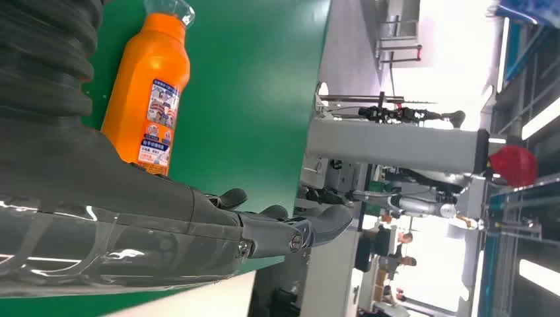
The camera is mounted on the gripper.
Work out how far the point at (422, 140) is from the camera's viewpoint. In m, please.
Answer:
The estimated depth of the point at (422, 140) from the camera is 1.41 m.
